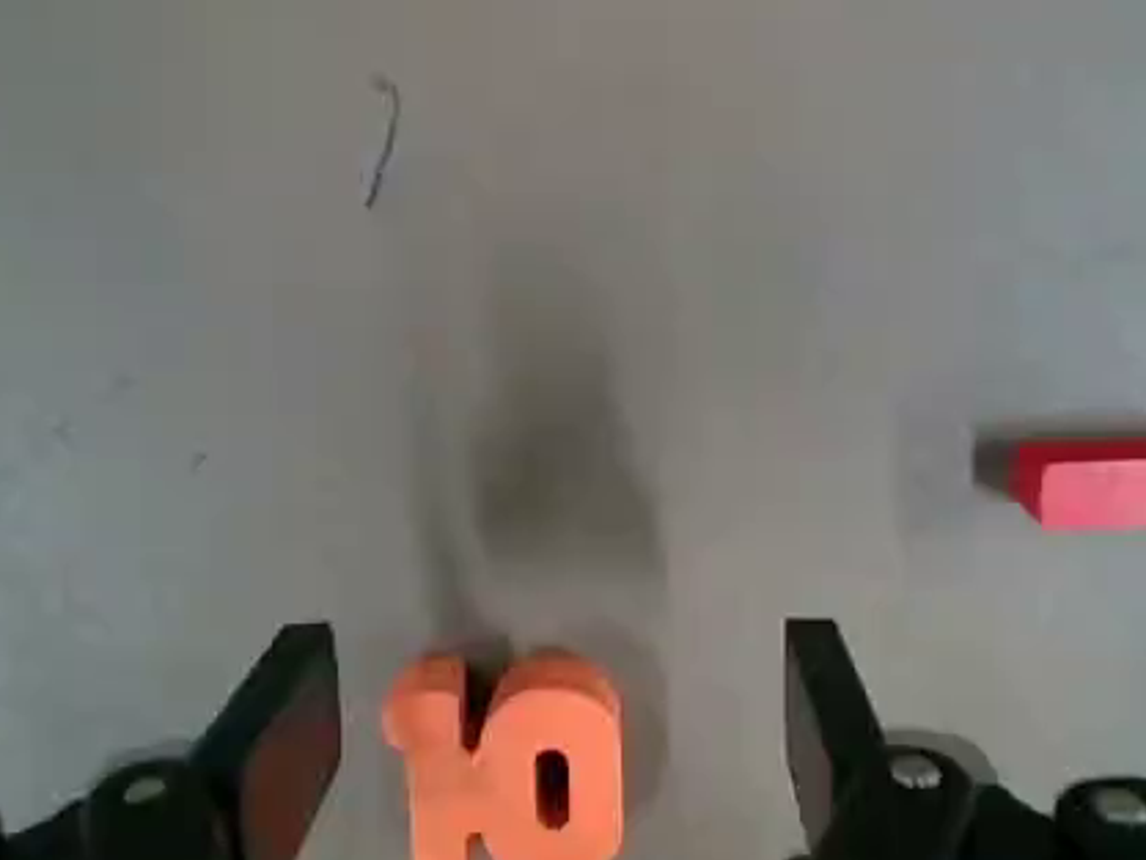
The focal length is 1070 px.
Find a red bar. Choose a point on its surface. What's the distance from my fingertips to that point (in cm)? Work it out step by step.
Where the fingertips would meet: pixel (568, 660), depth: about 15.6 cm
Red bar: pixel (1125, 484), depth: about 17.4 cm
Ahead = object depth - fingertip depth = 17.4 - 15.6 = 1.8 cm
Right of the fingertips: about 9.0 cm
Down from the fingertips: about -2.2 cm
Distance = sqrt(ahead^2 + right^2 + down^2) = sqrt(1.8^2 + 9.0^2 + (-2.2)^2) = 9.4 cm
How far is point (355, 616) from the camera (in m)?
0.185
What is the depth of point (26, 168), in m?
0.173
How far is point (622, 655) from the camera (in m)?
0.187
